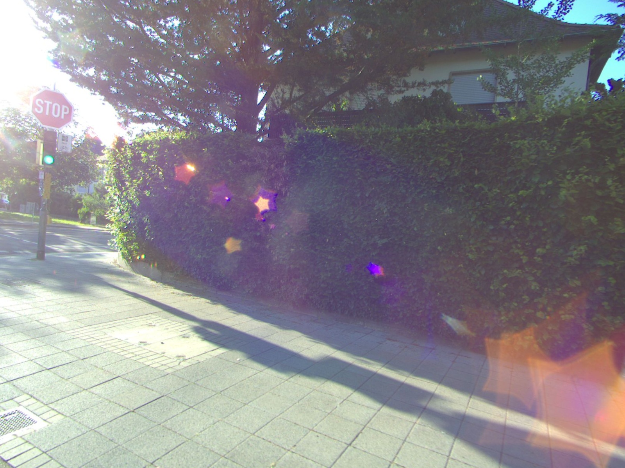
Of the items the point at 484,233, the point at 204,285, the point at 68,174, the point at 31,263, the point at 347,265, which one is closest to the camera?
the point at 484,233

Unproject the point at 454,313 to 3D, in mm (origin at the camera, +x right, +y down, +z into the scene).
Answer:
(1879, 1011, 5131)

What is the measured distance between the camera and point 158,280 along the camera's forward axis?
794 centimetres

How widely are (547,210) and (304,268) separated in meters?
3.37

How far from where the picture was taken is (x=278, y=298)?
257 inches

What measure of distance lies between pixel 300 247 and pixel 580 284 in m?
3.63

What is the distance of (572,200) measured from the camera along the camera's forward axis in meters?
4.33

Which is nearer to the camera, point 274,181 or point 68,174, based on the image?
point 274,181

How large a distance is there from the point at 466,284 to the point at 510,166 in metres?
1.49

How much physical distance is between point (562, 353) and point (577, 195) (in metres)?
1.76

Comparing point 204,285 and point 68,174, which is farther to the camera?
point 68,174

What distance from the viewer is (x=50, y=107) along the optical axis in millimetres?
9245

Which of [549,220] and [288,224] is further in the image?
[288,224]

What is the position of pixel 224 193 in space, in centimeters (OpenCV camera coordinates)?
(-155, -68, 675)

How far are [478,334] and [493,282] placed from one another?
0.68 metres

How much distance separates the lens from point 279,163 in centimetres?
627

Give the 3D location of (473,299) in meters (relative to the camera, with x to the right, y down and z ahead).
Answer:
(2.07, 0.82, 5.00)

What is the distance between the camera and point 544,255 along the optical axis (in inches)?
178

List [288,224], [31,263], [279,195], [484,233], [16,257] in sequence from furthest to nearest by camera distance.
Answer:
1. [16,257]
2. [31,263]
3. [279,195]
4. [288,224]
5. [484,233]

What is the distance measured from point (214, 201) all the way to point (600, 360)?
593cm

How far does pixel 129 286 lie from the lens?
711 centimetres

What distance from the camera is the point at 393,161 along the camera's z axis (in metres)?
5.37

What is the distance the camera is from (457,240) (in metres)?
5.05
